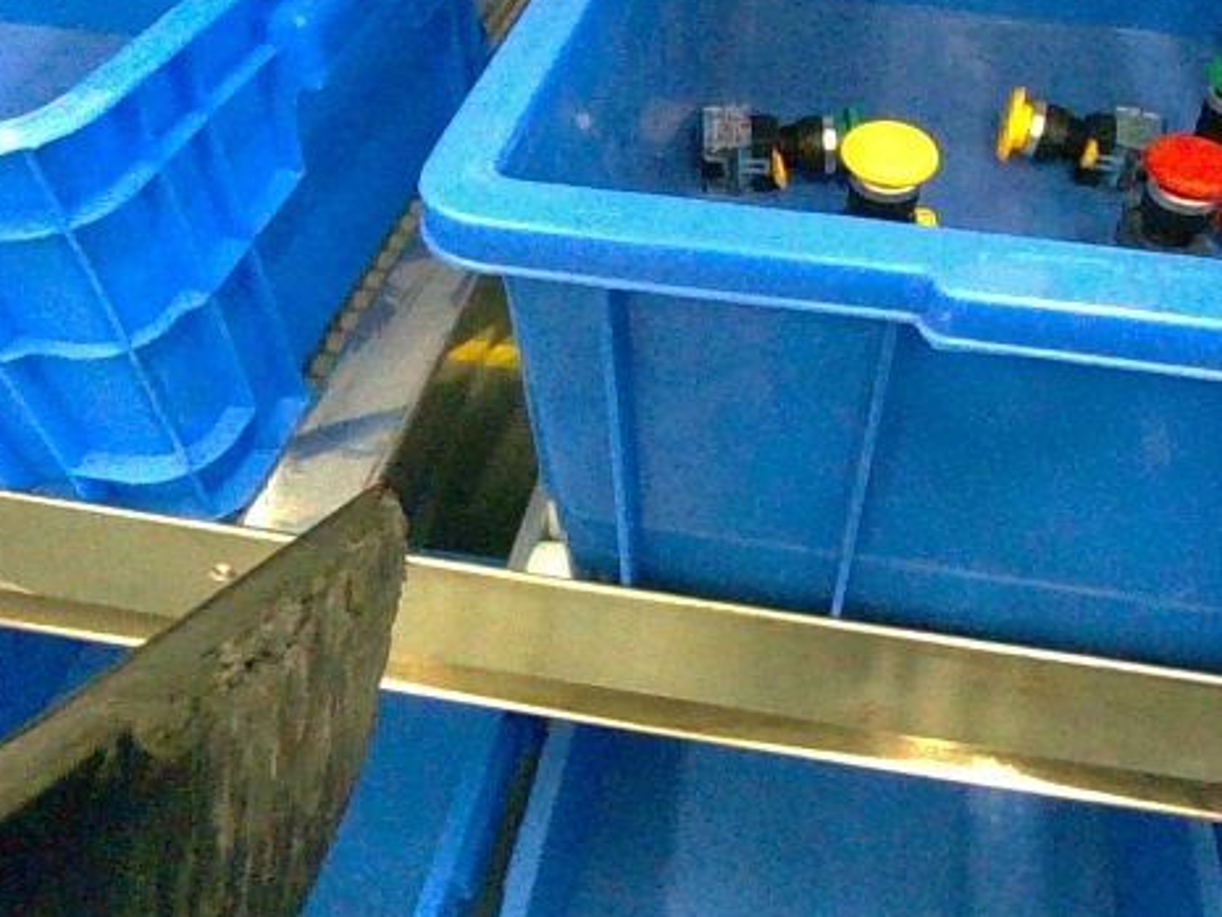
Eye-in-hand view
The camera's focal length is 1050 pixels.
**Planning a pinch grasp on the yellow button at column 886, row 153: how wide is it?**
Close to 0.040 meters.

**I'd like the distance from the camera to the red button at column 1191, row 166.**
I'd estimate 0.452 meters.

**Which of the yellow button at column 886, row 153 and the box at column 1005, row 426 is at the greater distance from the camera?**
The yellow button is further.

